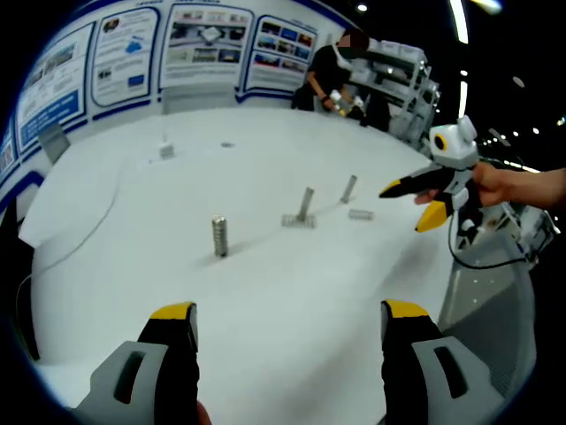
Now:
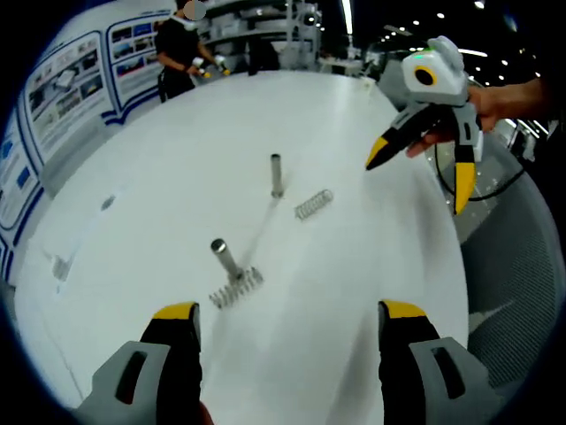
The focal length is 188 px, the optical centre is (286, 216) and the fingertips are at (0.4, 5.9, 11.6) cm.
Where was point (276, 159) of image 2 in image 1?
[353, 179]
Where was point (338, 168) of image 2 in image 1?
[386, 208]
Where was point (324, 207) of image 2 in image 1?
[366, 220]
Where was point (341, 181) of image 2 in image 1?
[384, 214]
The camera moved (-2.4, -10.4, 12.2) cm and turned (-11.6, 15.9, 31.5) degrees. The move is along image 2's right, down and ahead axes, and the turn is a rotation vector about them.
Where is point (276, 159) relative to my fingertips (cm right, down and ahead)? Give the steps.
Same point in image 1: (353, 179)
Lens distortion: too large to triangulate
Depth ≈ 19.6 cm
Right of the camera ≈ -1.0 cm
Down from the camera ≈ -6.1 cm
Offset = (right, down, depth) - fingertips = (-1.0, -6.1, 19.6) - (0.4, 5.9, 11.6) = (-1.4, -12.0, 8.0) cm
Would closing now pinch that exact spot? no
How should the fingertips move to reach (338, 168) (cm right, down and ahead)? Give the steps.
Same point in image 1: (386, 208)
Lens distortion: too large to triangulate
Depth ≈ 27.9 cm
Right of the camera ≈ 8.1 cm
Down from the camera ≈ -7.5 cm
Offset = (right, down, depth) - fingertips = (8.1, -7.5, 27.9) - (0.4, 5.9, 11.6) = (7.7, -13.4, 16.3) cm
Would closing now pinch that exact spot? no
